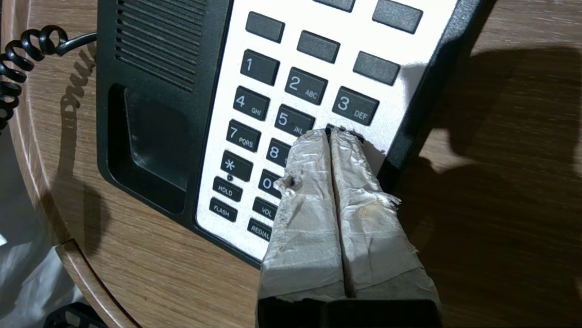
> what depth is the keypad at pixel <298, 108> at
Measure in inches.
Around 5.1 in
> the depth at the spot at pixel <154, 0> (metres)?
Around 0.136 m
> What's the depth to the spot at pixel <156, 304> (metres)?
Around 0.239 m
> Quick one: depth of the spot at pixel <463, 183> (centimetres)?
Around 14.6 cm
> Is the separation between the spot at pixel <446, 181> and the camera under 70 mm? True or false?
False
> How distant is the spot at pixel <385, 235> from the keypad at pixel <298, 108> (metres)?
Around 0.066 m
